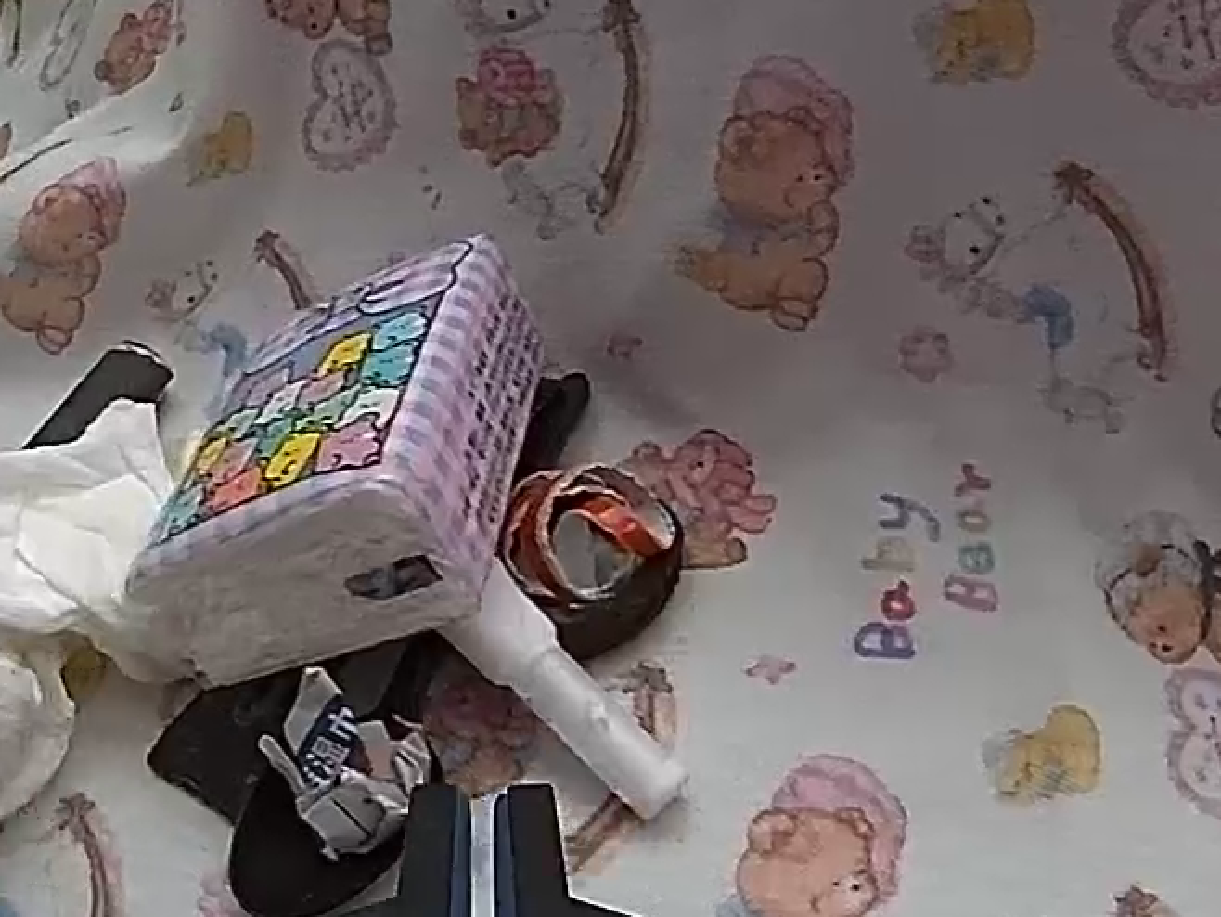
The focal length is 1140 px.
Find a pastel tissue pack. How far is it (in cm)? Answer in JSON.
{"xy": [344, 440], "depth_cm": 15.4}
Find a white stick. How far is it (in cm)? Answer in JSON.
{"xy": [576, 691], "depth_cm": 16.7}
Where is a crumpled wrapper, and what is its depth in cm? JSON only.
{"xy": [336, 754], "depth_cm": 16.4}
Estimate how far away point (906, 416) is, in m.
0.19
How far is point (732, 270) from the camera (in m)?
0.19
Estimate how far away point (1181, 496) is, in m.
0.17
